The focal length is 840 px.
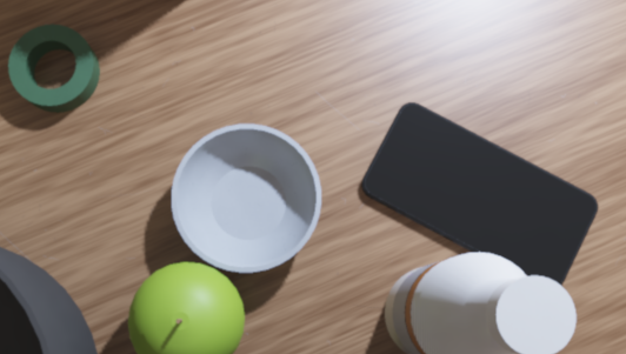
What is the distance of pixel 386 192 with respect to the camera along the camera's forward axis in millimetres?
545

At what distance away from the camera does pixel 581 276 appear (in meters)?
0.55

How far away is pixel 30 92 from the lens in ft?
1.76

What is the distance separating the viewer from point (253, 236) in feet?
1.78

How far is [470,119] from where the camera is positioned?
56.3 cm

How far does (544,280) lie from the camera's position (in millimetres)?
316

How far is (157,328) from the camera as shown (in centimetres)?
47.5

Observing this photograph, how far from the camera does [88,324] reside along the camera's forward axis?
0.53m

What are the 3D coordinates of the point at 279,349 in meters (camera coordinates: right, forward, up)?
(-0.021, 0.536, -0.110)

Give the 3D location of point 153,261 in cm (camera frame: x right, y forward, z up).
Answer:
(-10.2, 54.2, -5.4)

